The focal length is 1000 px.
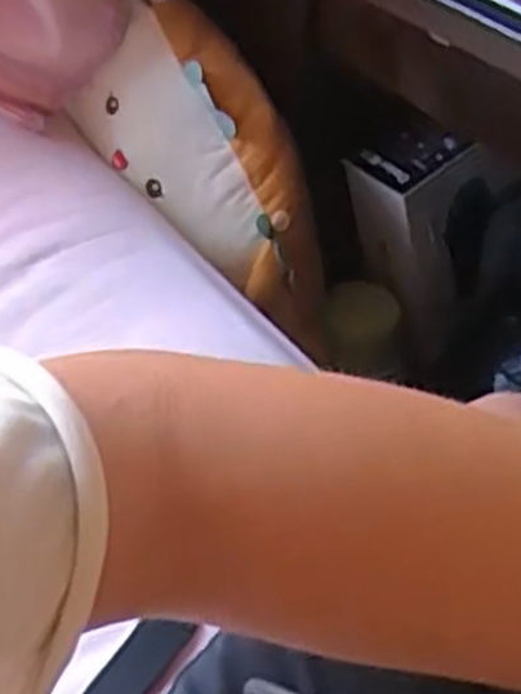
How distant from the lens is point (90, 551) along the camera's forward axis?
0.805 ft

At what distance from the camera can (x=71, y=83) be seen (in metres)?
1.009

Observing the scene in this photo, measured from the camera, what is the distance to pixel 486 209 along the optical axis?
1.121m

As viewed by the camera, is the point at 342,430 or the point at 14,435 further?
the point at 342,430

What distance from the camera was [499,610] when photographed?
27.0 centimetres

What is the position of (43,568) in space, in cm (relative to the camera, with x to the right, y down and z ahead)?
(-4.9, 5.0, 23.4)

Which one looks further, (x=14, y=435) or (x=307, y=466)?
(x=307, y=466)

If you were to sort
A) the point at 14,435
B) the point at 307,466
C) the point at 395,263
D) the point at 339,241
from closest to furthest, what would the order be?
the point at 14,435 < the point at 307,466 < the point at 395,263 < the point at 339,241

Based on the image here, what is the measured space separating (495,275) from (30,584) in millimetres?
976

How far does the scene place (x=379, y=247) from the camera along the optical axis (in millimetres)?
1076

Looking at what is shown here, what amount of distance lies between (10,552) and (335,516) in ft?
0.273

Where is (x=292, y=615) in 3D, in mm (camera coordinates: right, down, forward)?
(9, 71, 277)

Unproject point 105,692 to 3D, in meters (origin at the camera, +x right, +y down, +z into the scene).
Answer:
(-0.090, 0.198, 0.605)

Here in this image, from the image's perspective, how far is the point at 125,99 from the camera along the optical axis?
1.001 m

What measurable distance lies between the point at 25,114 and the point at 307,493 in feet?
2.686

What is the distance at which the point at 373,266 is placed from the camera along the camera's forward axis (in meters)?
1.100

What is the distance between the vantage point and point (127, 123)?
999mm

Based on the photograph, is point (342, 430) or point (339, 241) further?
point (339, 241)

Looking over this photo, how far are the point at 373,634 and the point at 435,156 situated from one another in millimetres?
844

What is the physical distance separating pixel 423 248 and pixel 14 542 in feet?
2.941

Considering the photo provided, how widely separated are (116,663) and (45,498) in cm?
41.0

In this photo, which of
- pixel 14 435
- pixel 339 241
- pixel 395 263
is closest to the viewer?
pixel 14 435

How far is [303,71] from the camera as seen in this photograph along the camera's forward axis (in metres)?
1.218
